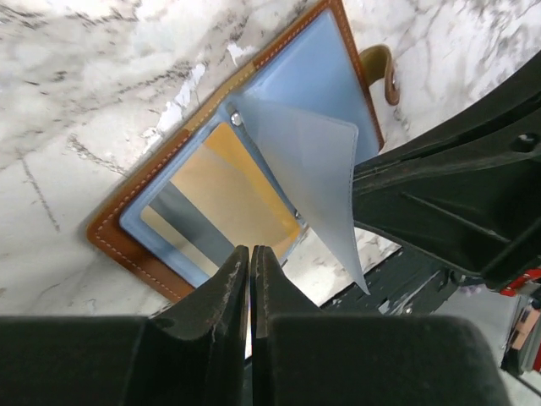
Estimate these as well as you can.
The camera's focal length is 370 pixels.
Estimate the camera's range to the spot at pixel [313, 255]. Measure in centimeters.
about 24.2 centimeters
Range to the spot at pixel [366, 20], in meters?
about 0.213 meters
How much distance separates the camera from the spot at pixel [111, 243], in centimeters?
about 14.5 centimeters
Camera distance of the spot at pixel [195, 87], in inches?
about 6.0 inches
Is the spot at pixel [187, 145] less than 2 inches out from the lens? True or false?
false
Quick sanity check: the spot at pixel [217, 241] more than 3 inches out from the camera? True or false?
true
